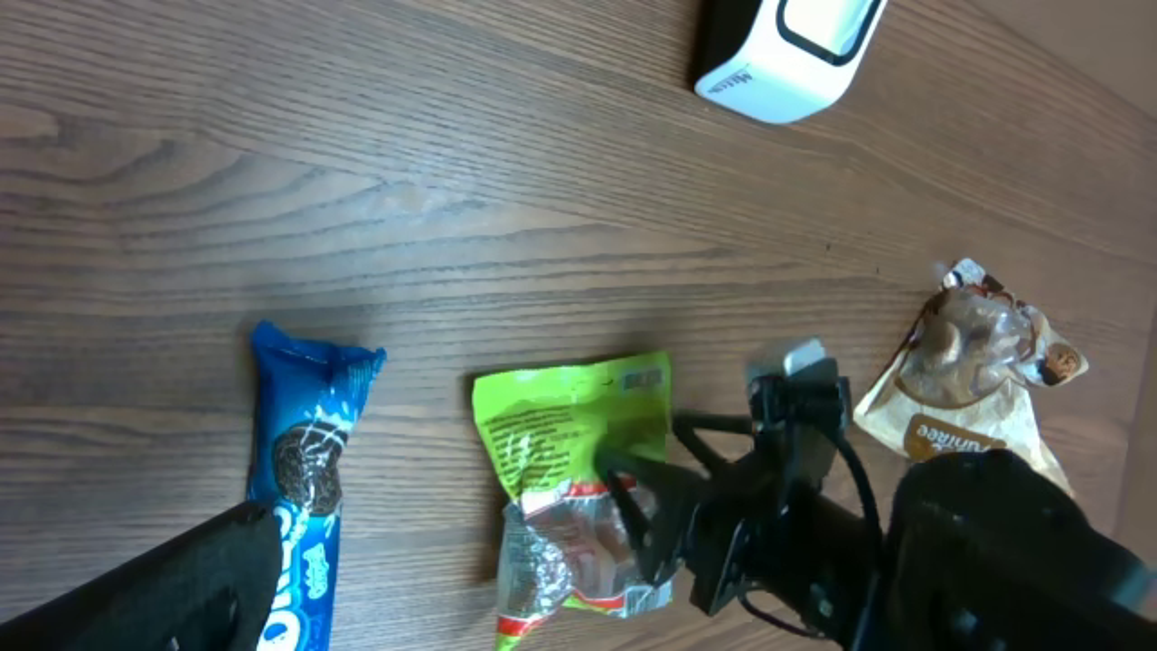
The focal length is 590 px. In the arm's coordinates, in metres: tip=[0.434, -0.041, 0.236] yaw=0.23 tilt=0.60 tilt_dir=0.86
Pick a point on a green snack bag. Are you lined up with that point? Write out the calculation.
Green snack bag: pixel (555, 409)
Where the gripper would land if it went straight down: (359, 349)
Gap right in the image ~ 0.117 m
Gap up in the image ~ -0.048 m
Image right, in the arm's axes = (cos(yaw), sin(yaw)) = (cos(0.23), sin(0.23)) = (0.974, 0.228)
Image up, in the arm's axes = (-sin(yaw), cos(yaw)) = (-0.228, 0.974)
Move = gap right * image right + gap up * image up = 0.117 * (0.974, 0.228) + (-0.048) * (-0.228, 0.974) = (0.125, -0.020) m
Target = tip + move = (0.434, -0.041) + (0.125, -0.020) = (0.559, -0.061) m
Distance to move = sqrt(0.125**2 + (-0.020)**2) = 0.127 m
Lined up (within 0.02 m)? 0.127 >= 0.02, so no
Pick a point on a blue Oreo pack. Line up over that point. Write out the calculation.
Blue Oreo pack: pixel (319, 373)
Where the gripper would land if it went straight down: (359, 349)
Gap right in the image ~ -0.020 m
Gap up in the image ~ -0.009 m
Image right, in the arm's axes = (cos(yaw), sin(yaw)) = (cos(0.23), sin(0.23)) = (0.974, 0.228)
Image up, in the arm's axes = (-sin(yaw), cos(yaw)) = (-0.228, 0.974)
Move = gap right * image right + gap up * image up = -0.020 * (0.974, 0.228) + (-0.009) * (-0.228, 0.974) = (-0.017, -0.013) m
Target = tip + move = (0.434, -0.041) + (-0.017, -0.013) = (0.417, -0.054) m
Distance to move = sqrt((-0.017)**2 + (-0.013)**2) = 0.021 m
Already lined up (within 0.02 m)? 0.021 >= 0.02, so no
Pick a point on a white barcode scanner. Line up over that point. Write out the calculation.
White barcode scanner: pixel (781, 46)
Where the gripper would land if it went straight down: (359, 349)
Gap right in the image ~ 0.232 m
Gap up in the image ~ 0.170 m
Image right, in the arm's axes = (cos(yaw), sin(yaw)) = (cos(0.23), sin(0.23)) = (0.974, 0.228)
Image up, in the arm's axes = (-sin(yaw), cos(yaw)) = (-0.228, 0.974)
Move = gap right * image right + gap up * image up = 0.232 * (0.974, 0.228) + 0.170 * (-0.228, 0.974) = (0.187, 0.218) m
Target = tip + move = (0.434, -0.041) + (0.187, 0.218) = (0.621, 0.177) m
Distance to move = sqrt(0.187**2 + 0.218**2) = 0.287 m
Already lined up (within 0.02 m)? 0.287 >= 0.02, so no
